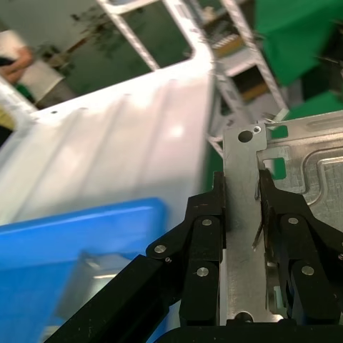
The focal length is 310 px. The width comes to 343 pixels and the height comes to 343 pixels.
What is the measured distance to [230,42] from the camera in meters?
1.605

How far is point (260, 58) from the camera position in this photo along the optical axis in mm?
1463

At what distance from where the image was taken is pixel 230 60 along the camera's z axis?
5.300 feet

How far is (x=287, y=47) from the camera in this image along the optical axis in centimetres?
127.3
